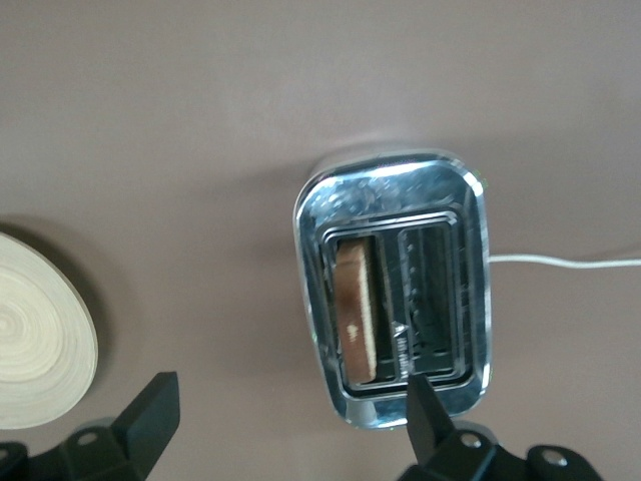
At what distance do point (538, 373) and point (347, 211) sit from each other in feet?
1.41

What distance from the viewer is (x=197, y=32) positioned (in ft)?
1.43

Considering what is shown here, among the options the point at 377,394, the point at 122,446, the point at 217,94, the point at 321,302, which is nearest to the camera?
the point at 122,446

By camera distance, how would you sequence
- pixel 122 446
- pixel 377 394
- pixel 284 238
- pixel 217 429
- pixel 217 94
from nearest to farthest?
pixel 122 446 < pixel 377 394 < pixel 217 94 < pixel 284 238 < pixel 217 429

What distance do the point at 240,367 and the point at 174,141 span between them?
319 mm

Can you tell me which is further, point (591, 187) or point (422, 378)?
point (591, 187)

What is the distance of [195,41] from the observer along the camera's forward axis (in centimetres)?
43.9

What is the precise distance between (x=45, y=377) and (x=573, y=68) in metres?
0.80

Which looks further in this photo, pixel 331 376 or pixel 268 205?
pixel 268 205

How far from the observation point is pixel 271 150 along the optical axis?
1.543ft

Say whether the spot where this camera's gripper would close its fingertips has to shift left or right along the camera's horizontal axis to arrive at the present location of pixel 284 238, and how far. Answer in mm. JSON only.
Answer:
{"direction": "left", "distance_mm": 38}

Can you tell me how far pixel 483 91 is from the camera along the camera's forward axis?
1.462 feet

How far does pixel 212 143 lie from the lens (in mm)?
470

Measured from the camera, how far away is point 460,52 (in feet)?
1.43

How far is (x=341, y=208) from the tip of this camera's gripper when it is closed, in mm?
166

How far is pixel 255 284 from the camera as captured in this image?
51.9 centimetres

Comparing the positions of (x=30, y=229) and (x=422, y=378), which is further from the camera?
(x=30, y=229)

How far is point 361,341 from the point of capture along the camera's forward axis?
28.2 centimetres

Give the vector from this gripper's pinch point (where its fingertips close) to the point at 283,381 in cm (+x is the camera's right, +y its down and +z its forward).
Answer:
(-4.6, 14.1, 39.5)

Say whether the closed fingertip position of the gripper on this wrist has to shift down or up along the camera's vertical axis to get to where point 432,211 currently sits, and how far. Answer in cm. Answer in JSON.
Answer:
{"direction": "up", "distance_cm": 8.3}

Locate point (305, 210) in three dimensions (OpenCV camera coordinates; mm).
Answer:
(-14, -25, 307)

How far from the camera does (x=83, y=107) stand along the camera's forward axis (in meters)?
0.46

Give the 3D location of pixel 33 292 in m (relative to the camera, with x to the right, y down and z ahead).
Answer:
(-0.388, 0.067, 0.514)

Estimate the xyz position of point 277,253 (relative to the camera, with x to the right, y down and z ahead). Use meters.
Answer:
(-0.059, 0.014, 0.506)

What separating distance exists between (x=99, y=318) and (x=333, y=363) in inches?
14.91

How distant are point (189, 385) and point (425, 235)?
432 millimetres
